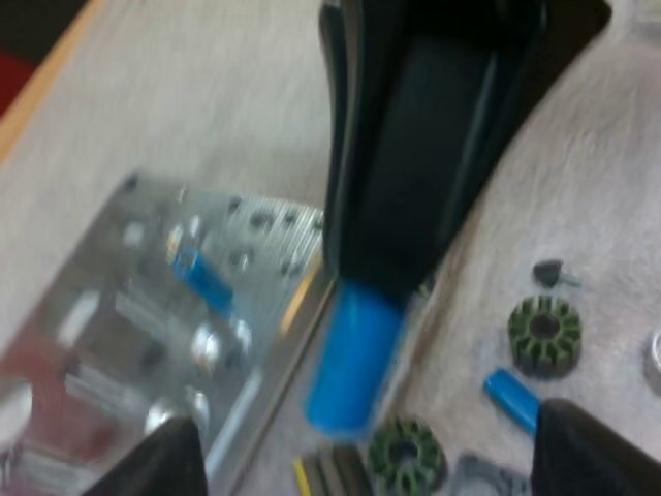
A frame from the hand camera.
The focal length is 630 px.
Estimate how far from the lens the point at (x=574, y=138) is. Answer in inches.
17.7

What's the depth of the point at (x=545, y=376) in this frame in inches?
14.3

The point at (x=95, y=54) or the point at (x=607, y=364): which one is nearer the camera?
point at (x=607, y=364)

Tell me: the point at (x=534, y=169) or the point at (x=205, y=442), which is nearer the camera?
point at (x=205, y=442)

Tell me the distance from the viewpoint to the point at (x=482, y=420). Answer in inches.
14.4

